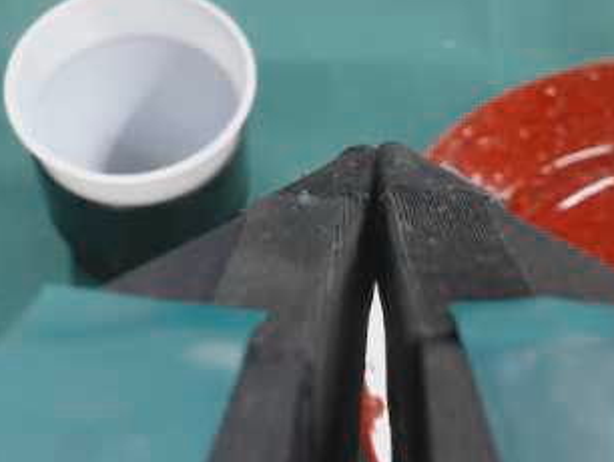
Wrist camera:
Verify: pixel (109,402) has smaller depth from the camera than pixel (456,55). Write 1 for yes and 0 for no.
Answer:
1
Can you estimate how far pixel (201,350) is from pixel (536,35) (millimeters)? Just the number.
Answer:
459
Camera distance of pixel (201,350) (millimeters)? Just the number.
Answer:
80
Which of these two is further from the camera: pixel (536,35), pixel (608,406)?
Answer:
pixel (536,35)
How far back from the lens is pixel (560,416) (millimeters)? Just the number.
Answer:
73
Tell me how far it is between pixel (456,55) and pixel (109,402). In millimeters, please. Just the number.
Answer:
452
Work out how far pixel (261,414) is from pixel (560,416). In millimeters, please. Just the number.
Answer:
17
